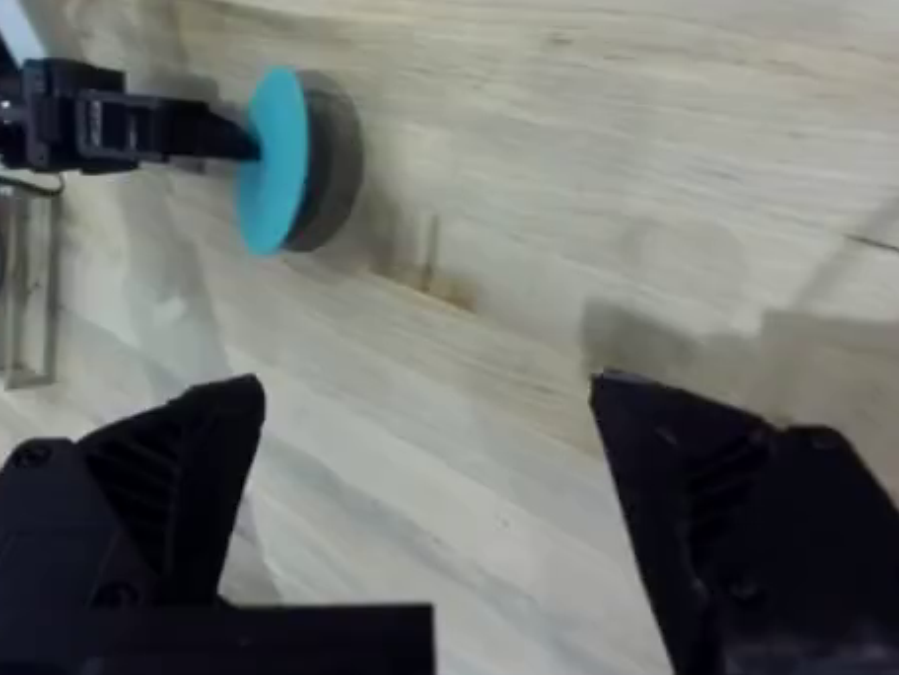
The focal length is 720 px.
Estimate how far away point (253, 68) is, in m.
0.483
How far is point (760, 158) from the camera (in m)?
0.311
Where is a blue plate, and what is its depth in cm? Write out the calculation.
Position in the image: (271, 178)
Edge pixels: (261, 254), (289, 67)
Span in pixels = √((289 - 261)² + (254 - 67)²) = 189 px
Real span ≈ 11.3 cm
Depth = focal length × real span / span in pixels = 720 × 11.3 / 189 = 43.0 cm
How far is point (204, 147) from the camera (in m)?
0.446
